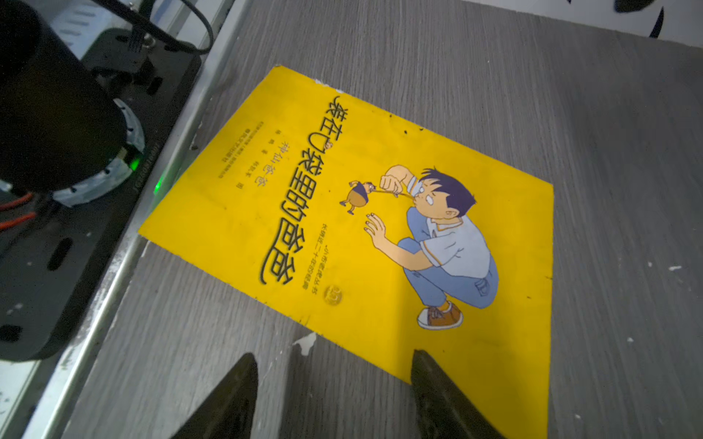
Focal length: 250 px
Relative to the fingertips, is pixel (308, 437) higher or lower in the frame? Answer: lower
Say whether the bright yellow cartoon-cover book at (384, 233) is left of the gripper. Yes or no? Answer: no
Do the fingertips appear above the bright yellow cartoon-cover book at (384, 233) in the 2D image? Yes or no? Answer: no
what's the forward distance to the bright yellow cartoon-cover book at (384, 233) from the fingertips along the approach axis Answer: 7.3 centimeters
